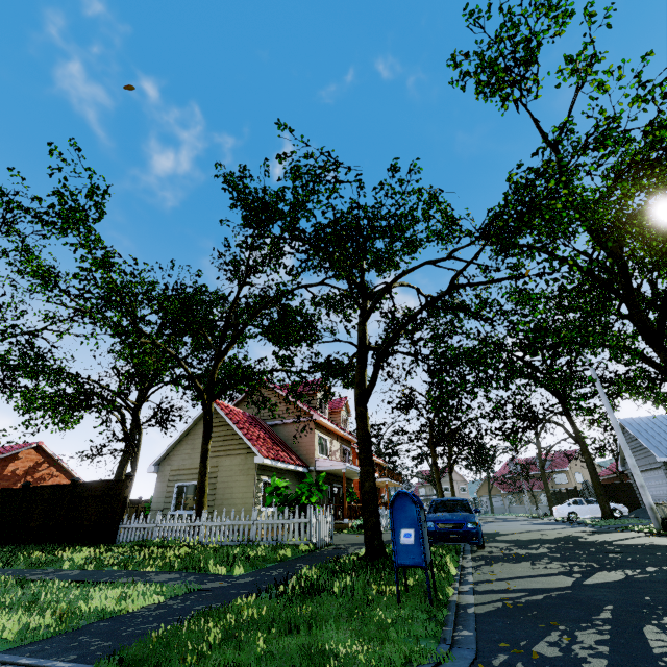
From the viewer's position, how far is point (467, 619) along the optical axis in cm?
370

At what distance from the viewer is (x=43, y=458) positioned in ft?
93.2

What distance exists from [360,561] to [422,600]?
317 centimetres

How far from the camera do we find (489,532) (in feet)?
56.1

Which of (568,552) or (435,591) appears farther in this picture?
(568,552)

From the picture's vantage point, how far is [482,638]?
3.15m

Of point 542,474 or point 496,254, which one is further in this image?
point 542,474

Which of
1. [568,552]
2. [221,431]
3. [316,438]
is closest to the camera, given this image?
[568,552]

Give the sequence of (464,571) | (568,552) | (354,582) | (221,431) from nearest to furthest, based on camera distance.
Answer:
1. (354,582)
2. (464,571)
3. (568,552)
4. (221,431)

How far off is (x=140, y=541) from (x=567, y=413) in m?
26.3

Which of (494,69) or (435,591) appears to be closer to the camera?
(435,591)

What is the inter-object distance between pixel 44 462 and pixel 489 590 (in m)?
36.5

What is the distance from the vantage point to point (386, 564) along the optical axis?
6293mm

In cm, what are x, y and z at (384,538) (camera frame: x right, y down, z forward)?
(208, 844, 1374)

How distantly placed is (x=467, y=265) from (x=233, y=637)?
726 cm

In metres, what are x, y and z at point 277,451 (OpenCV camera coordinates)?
(-3.03, 6.43, 18.12)

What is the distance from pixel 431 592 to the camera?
14.5 feet

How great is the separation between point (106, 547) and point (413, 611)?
11.9 meters

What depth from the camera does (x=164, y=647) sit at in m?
2.93

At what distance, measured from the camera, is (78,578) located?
647 cm

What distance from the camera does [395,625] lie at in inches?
134

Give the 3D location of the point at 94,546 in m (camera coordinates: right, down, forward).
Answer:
(-8.25, 7.35, 11.50)

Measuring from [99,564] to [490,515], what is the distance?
58.7 m
